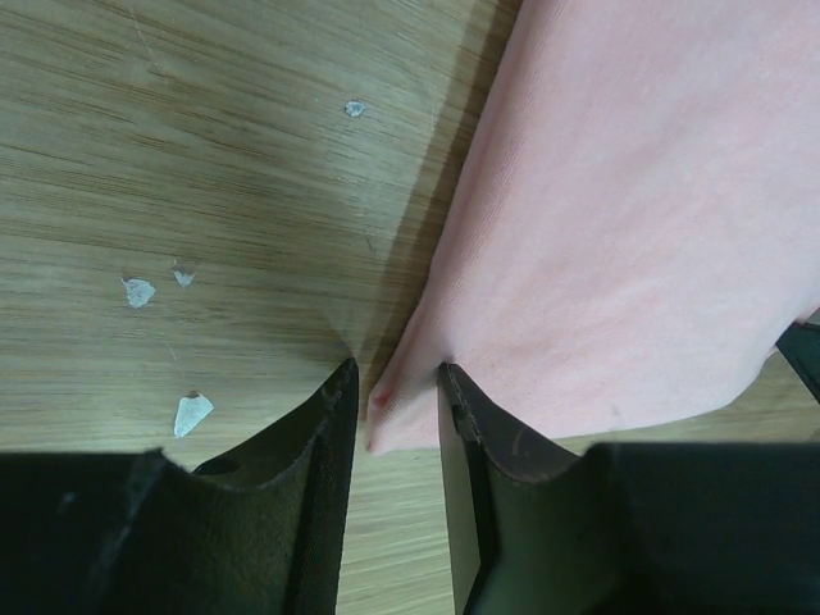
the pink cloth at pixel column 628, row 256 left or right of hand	right
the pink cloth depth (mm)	161
